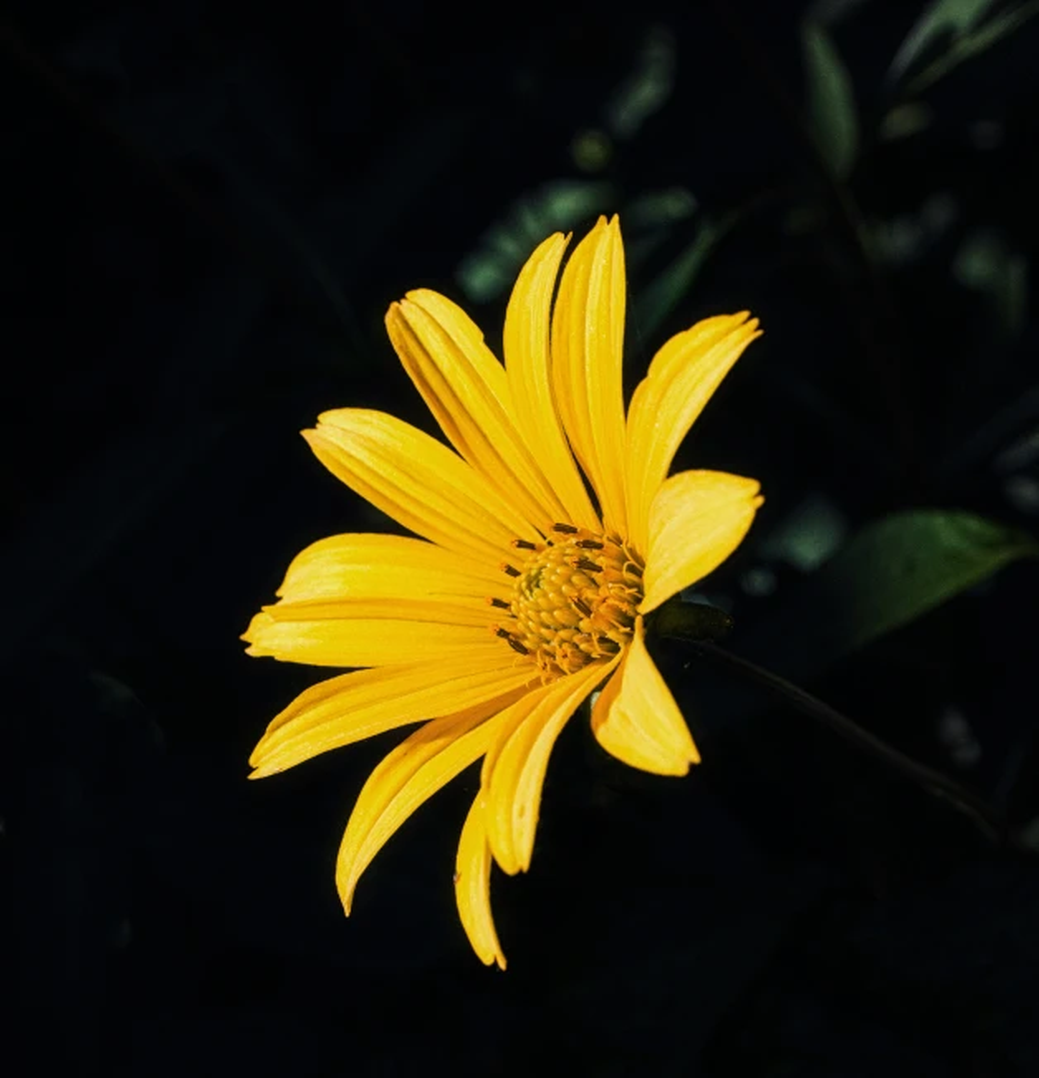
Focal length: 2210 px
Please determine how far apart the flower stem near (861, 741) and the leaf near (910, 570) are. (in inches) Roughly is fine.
1 inch
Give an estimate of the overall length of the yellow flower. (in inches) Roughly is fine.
3 inches
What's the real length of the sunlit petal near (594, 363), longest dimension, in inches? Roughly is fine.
1 inch
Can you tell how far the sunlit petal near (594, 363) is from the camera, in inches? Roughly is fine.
8 inches
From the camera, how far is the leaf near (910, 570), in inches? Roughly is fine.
8 inches
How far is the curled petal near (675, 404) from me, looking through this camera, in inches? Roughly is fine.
7 inches
